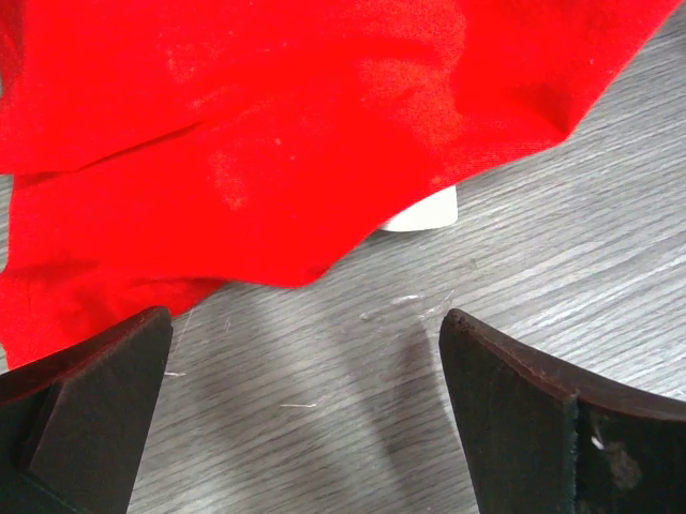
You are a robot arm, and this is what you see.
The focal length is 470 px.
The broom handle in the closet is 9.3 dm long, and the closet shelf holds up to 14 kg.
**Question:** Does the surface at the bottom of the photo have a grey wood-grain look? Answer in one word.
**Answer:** Yes

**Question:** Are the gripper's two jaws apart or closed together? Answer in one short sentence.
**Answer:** The gripper's jaws are apart.

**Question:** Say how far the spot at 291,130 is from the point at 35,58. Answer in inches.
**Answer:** ~4.0in

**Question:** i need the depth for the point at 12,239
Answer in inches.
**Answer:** ~7.0in

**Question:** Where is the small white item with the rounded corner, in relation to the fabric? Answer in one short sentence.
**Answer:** The white item is partly under the red fabric.

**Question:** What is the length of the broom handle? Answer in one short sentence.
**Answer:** The broom handle is 9.3 dm long.

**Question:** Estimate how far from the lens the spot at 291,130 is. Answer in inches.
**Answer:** ~7.2in

